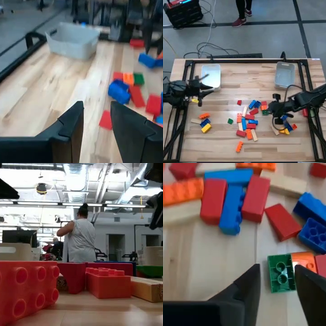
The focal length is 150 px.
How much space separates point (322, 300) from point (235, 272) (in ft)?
0.524

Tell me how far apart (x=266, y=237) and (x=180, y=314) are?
7.51 inches

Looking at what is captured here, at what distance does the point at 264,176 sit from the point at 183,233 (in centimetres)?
15.1

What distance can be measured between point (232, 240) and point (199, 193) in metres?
0.083

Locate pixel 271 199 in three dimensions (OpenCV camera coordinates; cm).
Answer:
(4.4, -7.4, 23.7)

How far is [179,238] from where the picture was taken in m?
0.230

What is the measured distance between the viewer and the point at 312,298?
0.070m

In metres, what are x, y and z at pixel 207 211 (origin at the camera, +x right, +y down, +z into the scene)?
(-0.049, -0.044, 0.205)

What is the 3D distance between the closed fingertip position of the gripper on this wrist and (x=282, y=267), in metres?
0.087

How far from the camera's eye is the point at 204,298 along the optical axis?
0.205 metres

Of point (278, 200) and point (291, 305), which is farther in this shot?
point (278, 200)

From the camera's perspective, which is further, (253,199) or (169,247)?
(169,247)

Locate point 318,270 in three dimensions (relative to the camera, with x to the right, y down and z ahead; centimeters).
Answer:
(9.8, 3.4, 18.2)

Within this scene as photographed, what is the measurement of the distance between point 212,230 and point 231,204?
0.170ft

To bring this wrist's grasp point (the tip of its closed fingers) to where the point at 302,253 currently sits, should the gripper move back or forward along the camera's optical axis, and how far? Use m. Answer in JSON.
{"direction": "forward", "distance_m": 0.089}

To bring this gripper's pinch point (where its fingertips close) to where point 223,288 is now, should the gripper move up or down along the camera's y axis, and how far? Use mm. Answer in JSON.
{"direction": "down", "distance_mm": 41}

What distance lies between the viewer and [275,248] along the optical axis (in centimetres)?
21.5

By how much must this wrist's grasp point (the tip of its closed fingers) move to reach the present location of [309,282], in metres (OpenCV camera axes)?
(0.008, 0.001, -0.034)

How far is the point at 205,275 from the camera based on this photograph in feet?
0.700

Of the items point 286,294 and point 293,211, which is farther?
point 293,211

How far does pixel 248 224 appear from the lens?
0.748 feet

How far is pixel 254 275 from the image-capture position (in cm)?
8.6

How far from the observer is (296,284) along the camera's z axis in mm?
95

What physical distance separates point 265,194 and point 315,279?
0.531ft

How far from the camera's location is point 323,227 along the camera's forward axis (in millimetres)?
194
